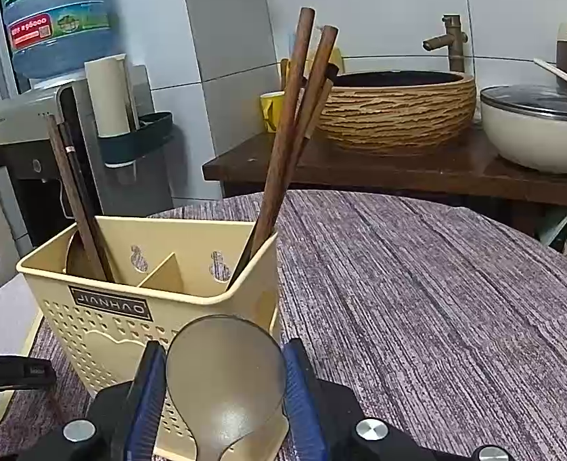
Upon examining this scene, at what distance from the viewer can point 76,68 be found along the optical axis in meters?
0.824

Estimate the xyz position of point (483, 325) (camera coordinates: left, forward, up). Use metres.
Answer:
(-0.185, 0.344, -0.083)

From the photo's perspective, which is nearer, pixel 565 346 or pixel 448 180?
pixel 565 346

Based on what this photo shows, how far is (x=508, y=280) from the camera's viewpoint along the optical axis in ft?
1.305

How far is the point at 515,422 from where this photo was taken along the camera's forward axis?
9.63 inches

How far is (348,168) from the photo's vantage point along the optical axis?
0.770 metres

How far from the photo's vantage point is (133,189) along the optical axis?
3.094 ft

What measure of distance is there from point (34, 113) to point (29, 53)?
156 millimetres

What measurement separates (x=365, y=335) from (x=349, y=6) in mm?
1000

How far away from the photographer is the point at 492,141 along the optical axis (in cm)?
71.3

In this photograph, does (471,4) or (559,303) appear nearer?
(559,303)

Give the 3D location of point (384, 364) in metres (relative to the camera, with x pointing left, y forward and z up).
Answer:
(-0.084, 0.319, -0.107)

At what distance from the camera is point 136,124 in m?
0.811

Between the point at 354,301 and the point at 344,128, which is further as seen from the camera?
the point at 344,128

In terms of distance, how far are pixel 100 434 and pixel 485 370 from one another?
0.310 m

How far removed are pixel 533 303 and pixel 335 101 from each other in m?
0.550

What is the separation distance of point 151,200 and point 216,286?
2.713ft

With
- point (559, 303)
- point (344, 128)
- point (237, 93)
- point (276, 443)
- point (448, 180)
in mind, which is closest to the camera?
point (276, 443)

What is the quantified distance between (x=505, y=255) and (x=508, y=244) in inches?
1.17

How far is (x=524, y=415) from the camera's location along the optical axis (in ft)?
0.813

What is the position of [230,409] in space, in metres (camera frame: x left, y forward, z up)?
(0.014, 0.109, -0.051)

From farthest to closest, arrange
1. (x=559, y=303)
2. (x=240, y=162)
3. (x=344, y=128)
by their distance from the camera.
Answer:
(x=240, y=162) > (x=344, y=128) > (x=559, y=303)

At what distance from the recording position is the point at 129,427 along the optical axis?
77mm
